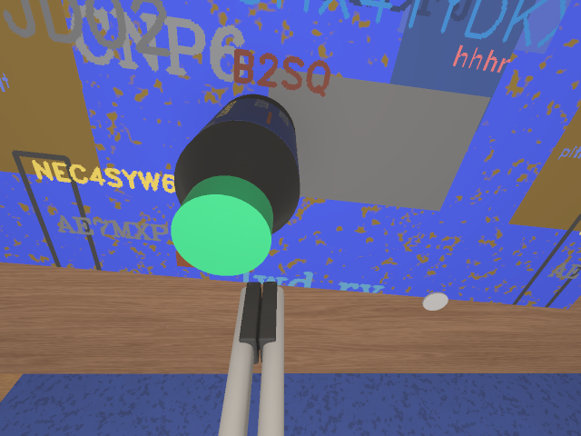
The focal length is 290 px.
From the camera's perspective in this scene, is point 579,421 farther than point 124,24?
Yes

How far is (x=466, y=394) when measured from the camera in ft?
1.78

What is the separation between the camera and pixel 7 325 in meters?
0.27

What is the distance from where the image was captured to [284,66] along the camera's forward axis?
159 mm

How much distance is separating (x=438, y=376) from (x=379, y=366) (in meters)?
0.36

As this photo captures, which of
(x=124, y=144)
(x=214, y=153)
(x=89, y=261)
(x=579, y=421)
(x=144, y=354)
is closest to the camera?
(x=214, y=153)

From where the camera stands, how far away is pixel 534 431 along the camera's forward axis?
0.49m

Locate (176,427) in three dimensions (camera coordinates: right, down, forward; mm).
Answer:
(-193, 355, 490)

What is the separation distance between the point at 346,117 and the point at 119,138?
0.459ft

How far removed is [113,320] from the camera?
0.27 meters

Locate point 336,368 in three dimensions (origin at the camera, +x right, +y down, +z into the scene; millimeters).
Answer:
(49, 161, 310)

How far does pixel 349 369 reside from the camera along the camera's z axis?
0.31 meters

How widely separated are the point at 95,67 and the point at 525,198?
284mm

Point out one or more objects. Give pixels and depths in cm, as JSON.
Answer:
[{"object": "bottle", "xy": [236, 186], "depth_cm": 8.6}, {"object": "coin", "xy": [435, 301], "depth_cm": 25.4}]

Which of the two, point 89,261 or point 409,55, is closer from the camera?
point 409,55

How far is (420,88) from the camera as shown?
165mm

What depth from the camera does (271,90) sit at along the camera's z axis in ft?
0.54

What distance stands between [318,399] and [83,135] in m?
0.55
